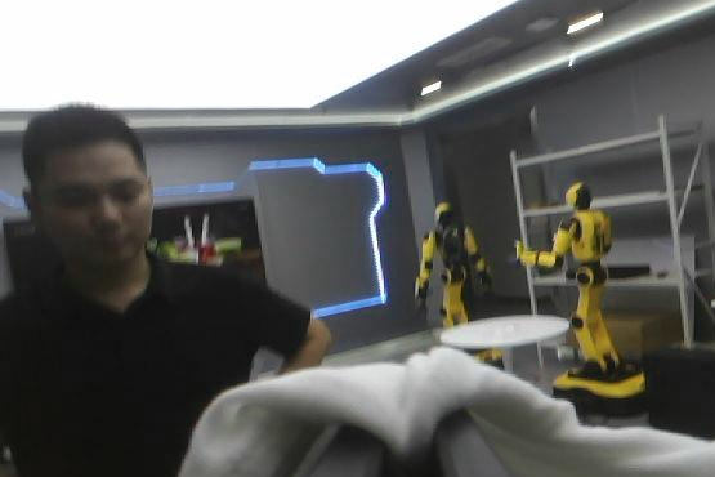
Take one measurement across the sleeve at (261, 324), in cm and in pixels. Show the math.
Real size ≈ 10.5 cm
Opposite edges: (251, 343), (279, 294)
Size in the image = √((279 − 251)² + (343 − 294)²) = 56 px
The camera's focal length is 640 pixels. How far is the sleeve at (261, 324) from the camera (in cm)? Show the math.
Depth = focal length × real size / size in the image = 640 × 10.5 / 56 = 120.0 cm
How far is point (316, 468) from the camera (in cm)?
8.8
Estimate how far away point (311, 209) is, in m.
5.243
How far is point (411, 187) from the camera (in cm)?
579.8
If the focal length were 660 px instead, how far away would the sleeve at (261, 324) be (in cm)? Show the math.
Depth = focal length × real size / size in the image = 660 × 10.5 / 56 = 123.8 cm
